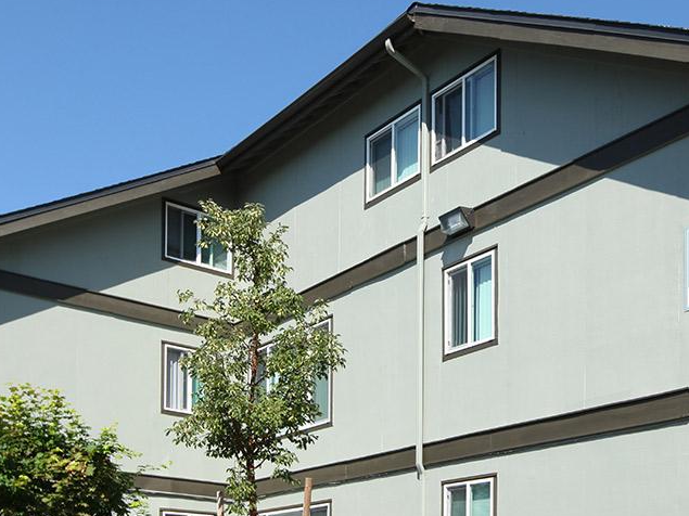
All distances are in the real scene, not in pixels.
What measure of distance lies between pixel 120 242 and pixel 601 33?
10686 millimetres

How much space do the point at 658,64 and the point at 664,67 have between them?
0.36ft

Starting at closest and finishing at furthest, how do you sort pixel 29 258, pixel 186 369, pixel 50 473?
pixel 186 369, pixel 50 473, pixel 29 258

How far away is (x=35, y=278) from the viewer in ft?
68.6

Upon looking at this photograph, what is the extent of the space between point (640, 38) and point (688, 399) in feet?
13.7

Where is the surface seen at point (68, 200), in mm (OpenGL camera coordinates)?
(-4632, 973, -20724)

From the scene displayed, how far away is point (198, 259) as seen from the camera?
75.1ft

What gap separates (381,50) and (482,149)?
8.89 feet

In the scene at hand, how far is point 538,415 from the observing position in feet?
50.2

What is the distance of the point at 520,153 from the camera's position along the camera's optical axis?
16.5 m

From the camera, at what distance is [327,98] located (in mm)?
20560

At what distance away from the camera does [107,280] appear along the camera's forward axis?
21618 mm

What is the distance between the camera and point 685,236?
1357cm

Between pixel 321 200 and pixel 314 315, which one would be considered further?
pixel 321 200

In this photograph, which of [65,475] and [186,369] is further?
[65,475]

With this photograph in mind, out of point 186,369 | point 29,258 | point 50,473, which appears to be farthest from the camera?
point 29,258

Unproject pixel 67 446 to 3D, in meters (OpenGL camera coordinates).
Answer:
(-3.76, -2.57, -16.63)

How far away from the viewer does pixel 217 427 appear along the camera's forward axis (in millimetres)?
12750

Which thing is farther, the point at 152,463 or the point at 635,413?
the point at 152,463

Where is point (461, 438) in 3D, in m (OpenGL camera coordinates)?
(1.63, -2.52, -16.62)

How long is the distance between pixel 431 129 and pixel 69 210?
21.1 feet

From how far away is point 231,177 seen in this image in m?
23.7

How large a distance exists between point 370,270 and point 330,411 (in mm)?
2470
